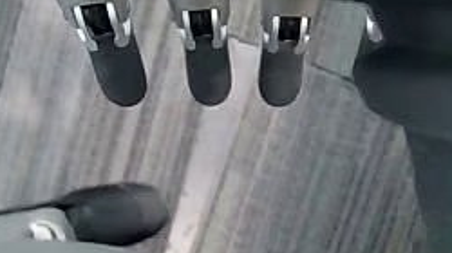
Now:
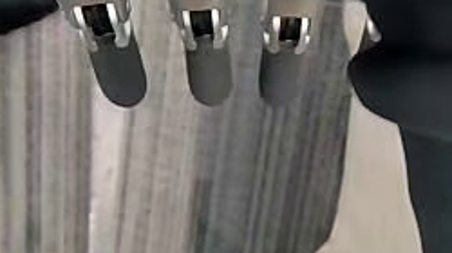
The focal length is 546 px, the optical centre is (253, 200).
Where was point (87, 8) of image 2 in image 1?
on the gripper
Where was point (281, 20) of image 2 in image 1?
on the gripper
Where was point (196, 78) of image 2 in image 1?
on the gripper
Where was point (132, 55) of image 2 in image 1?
on the gripper
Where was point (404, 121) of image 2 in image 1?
on the gripper
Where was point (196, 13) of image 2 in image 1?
on the gripper
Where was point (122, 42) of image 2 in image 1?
on the gripper
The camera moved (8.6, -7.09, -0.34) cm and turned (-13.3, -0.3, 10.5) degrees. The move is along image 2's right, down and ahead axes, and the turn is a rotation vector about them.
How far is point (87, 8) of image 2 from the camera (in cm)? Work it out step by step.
In image 1: it moves with the camera, so can't triangulate
Estimated depth: about 14.5 cm
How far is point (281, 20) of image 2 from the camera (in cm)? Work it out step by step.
In image 1: it moves with the camera, so can't triangulate
Estimated depth: about 16.1 cm
